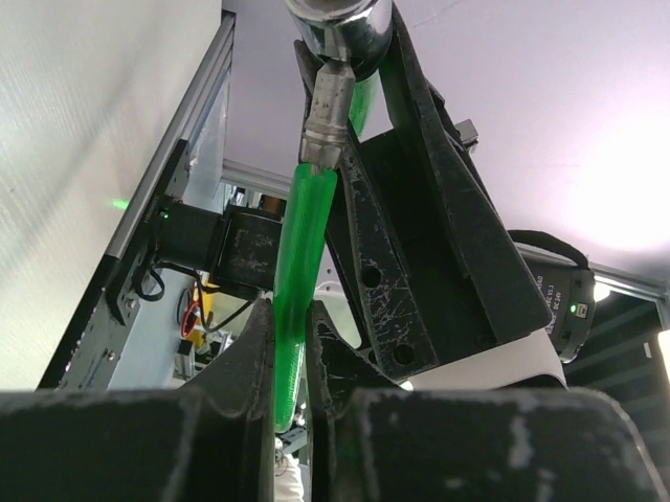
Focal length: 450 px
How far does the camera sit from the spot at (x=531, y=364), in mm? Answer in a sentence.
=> I'd say 175 mm.
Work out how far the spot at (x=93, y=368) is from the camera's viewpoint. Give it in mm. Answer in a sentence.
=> That's 374 mm.
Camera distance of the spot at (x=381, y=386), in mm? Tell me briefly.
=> Estimated at 81 mm.
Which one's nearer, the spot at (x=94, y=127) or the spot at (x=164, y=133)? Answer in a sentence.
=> The spot at (x=94, y=127) is closer.
